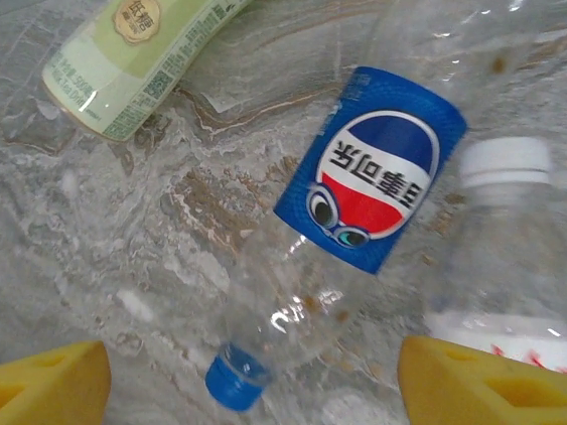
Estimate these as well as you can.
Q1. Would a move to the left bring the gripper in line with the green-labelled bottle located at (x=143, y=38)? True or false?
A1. True

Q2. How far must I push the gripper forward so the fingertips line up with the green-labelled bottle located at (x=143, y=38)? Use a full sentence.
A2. The remaining forward travel before the fingers are even with the green-labelled bottle located at (x=143, y=38) is 0.170 metres.

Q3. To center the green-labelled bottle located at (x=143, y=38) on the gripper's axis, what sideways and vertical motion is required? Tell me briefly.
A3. The gripper should go 0.060 metres left and 0.065 metres up.

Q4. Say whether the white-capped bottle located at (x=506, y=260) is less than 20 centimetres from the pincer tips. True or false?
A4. True

